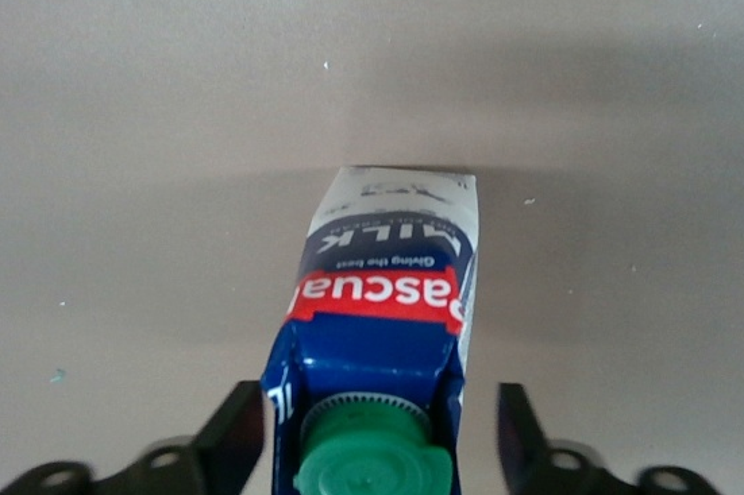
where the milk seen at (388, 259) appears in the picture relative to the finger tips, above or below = above
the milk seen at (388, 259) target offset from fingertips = right by 0 cm, up by 5 cm, back by 1 cm
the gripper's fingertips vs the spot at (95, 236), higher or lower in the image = lower
